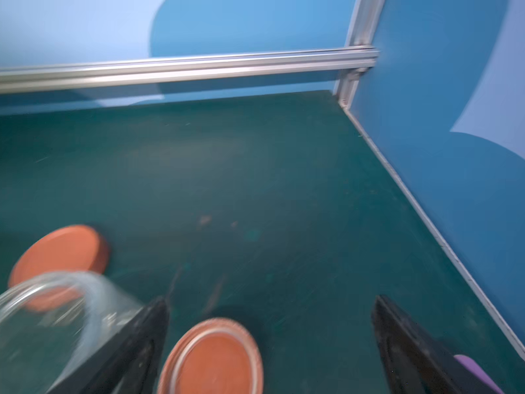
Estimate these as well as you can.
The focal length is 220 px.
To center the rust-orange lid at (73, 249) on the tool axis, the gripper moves 22 cm left and 9 cm down.
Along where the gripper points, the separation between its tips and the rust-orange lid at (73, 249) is 13 cm.
